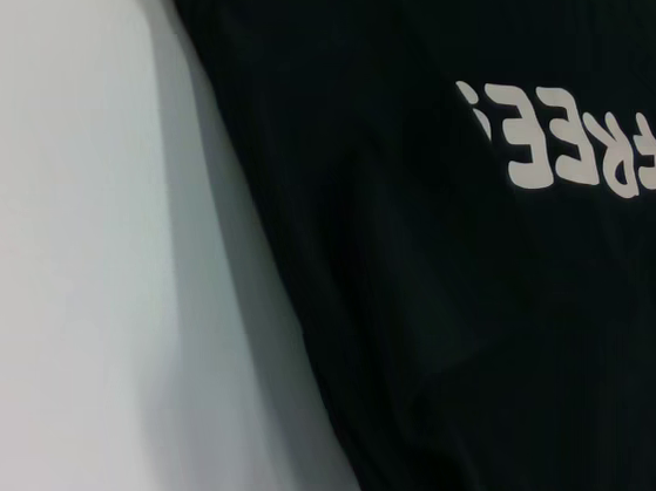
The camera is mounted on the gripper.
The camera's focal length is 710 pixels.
Question: How far off is the spot at pixel (9, 274) from whoever took this picture? Answer in a sentence.
Answer: From the viewpoint of this photo, the spot at pixel (9, 274) is 0.183 m away.

Question: What is the distance between the camera and the spot at pixel (438, 454)? Answer in a sentence.
Answer: The picture puts the spot at pixel (438, 454) at a depth of 0.225 m.

Question: For this image, determine the depth of the spot at pixel (533, 240). Answer in a sentence.
Answer: The spot at pixel (533, 240) sits 0.298 m from the camera.

Question: When you look at this photo, can you tell me which of the two, the spot at pixel (32, 258) or the spot at pixel (352, 56), is positioned farther away from the camera that took it? Answer in a sentence.
Answer: Of the spot at pixel (32, 258) and the spot at pixel (352, 56), the one with the larger depth is the spot at pixel (352, 56).

Question: Please tell me the depth of the spot at pixel (51, 22) as seen from the camera. Answer in a sentence.
Answer: The camera is separated from the spot at pixel (51, 22) by 0.216 m.

Question: What's the distance from my viewpoint to the spot at pixel (25, 326)? Answer in a sentence.
Answer: The camera is separated from the spot at pixel (25, 326) by 0.181 m.

Question: I'd like to know the distance between the spot at pixel (51, 22) and the spot at pixel (32, 258). Answer in a sentence.
Answer: The actual distance between the spot at pixel (51, 22) and the spot at pixel (32, 258) is close to 0.076 m.

